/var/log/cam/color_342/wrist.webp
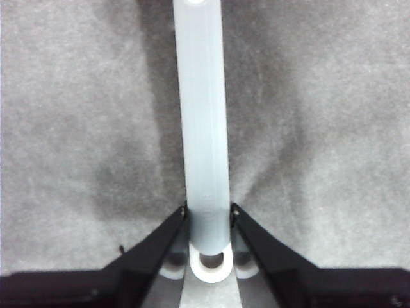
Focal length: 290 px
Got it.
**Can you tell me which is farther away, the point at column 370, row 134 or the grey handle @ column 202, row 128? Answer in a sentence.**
As for the point at column 370, row 134 and the grey handle @ column 202, row 128, the farther away is the point at column 370, row 134.

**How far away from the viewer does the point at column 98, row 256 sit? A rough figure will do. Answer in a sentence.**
The point at column 98, row 256 has a depth from the camera of 0.13 m.

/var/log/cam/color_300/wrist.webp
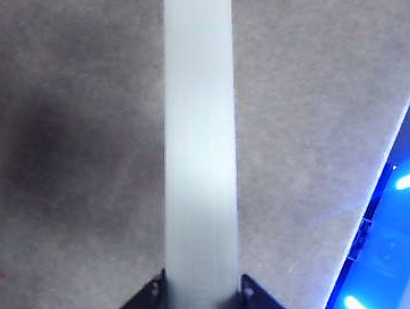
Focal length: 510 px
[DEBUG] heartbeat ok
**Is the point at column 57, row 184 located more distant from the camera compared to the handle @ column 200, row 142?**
Yes

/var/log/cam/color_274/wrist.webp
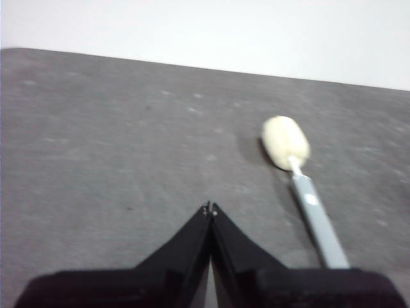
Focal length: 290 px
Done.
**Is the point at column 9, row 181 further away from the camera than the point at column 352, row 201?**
No

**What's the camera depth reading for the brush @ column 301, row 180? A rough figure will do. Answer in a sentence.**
The brush @ column 301, row 180 is at a depth of 0.34 m.

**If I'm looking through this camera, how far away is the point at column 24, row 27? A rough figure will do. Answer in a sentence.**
From where the picture was taken, the point at column 24, row 27 is about 0.62 m away.

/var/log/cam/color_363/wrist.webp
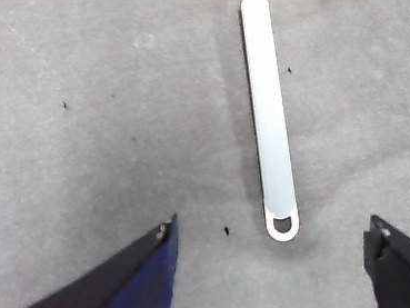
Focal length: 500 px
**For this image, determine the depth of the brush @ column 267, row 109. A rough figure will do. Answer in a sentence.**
The brush @ column 267, row 109 is at a depth of 0.31 m.

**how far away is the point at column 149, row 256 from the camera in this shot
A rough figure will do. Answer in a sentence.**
In camera coordinates, the point at column 149, row 256 has a depth of 0.11 m.

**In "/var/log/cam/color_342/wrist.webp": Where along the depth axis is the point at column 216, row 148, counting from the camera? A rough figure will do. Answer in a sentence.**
In camera coordinates, the point at column 216, row 148 has a depth of 0.11 m.

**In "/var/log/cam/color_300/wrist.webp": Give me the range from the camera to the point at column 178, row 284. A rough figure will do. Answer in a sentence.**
Judging by eye, the point at column 178, row 284 is 0.11 m from the camera.

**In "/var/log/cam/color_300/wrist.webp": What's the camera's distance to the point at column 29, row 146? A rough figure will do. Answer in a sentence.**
Measured from the camera, the point at column 29, row 146 is 0.25 m away.

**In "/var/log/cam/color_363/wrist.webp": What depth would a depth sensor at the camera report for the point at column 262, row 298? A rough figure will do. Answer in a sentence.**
The depth of the point at column 262, row 298 is 0.28 m.

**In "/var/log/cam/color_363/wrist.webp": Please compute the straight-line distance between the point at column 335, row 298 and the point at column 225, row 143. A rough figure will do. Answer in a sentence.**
Between the point at column 335, row 298 and the point at column 225, row 143, the distance is 0.11 m.

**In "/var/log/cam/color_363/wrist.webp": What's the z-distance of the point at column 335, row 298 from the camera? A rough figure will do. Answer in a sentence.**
The picture puts the point at column 335, row 298 at a depth of 0.28 m.

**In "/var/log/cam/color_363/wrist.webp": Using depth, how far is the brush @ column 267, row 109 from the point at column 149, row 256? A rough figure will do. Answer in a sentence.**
The distance of the brush @ column 267, row 109 from the point at column 149, row 256 is about 0.21 m.

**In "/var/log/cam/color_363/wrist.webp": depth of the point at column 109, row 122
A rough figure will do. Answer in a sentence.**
Seen from the camera, the point at column 109, row 122 lies at a depth of 0.32 m.

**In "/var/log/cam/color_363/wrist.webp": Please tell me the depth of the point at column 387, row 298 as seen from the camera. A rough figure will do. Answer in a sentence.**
The point at column 387, row 298 has a depth from the camera of 0.11 m.

